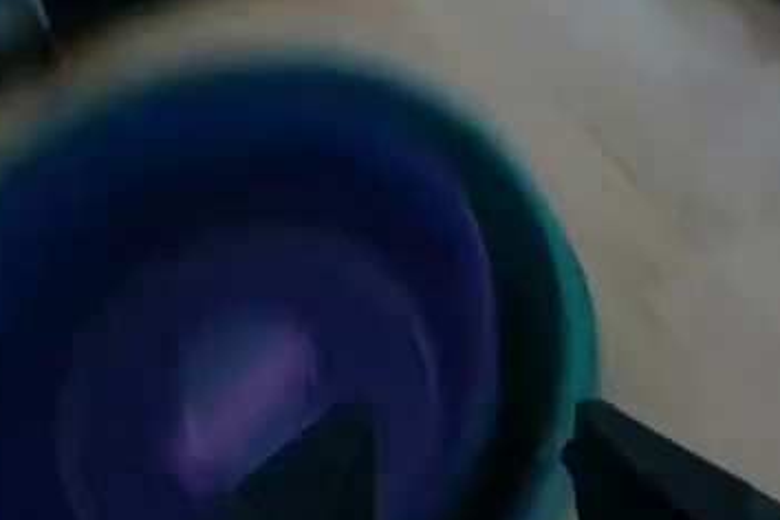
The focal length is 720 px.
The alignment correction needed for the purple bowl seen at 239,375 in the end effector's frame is 0.05 m to the left and 0.03 m down.
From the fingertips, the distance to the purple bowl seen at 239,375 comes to 0.10 m.
